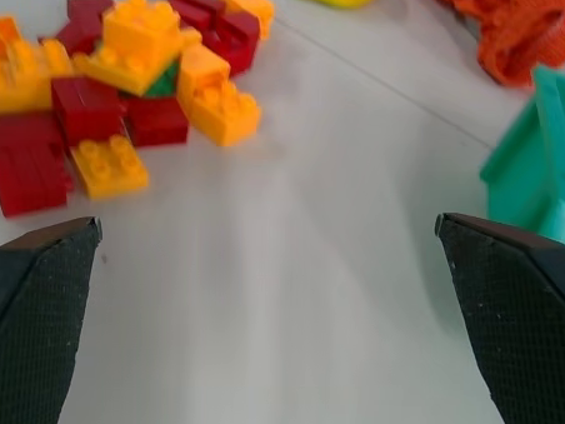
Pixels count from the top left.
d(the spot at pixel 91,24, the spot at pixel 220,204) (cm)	14.2
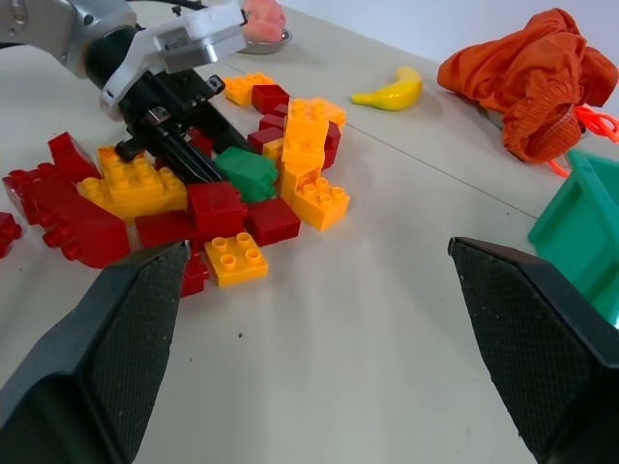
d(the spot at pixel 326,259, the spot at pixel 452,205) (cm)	14.7
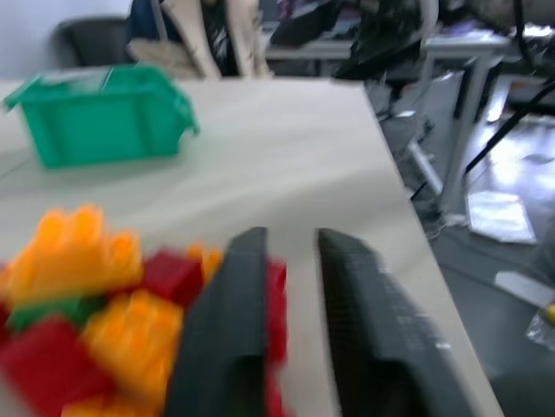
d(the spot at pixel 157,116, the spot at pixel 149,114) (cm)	0.8
